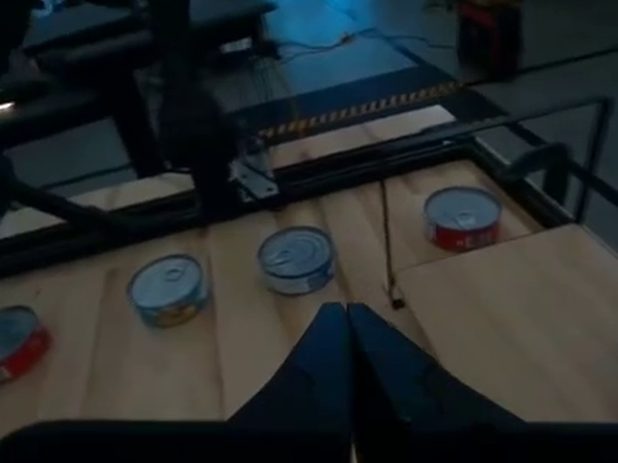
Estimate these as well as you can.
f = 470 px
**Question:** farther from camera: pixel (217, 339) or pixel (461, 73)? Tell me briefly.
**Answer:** Looking at pixel (217, 339) and pixel (461, 73), the one further back is pixel (461, 73).

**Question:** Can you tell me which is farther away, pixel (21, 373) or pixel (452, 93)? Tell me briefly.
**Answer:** Checking pixel (21, 373) against pixel (452, 93), the farther from the camera turns out to be pixel (452, 93).

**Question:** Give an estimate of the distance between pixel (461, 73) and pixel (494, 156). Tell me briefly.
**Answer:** The distance of pixel (461, 73) from pixel (494, 156) is about 271.0 centimeters.

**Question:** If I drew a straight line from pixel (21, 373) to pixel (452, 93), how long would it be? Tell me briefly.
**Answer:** From pixel (21, 373) to pixel (452, 93) it is 290.1 centimeters.

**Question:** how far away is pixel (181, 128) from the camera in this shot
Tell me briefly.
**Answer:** The distance from the camera to pixel (181, 128) is 56.5 centimeters.

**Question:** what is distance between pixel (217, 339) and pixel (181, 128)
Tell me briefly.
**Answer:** As the crow flies, pixel (217, 339) to pixel (181, 128) is 25.4 centimeters.

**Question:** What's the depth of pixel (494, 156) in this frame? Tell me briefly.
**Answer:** Pixel (494, 156) sits 65.7 centimeters from the camera.

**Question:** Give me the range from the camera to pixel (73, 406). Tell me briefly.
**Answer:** The distance from the camera to pixel (73, 406) is 44.7 centimeters.

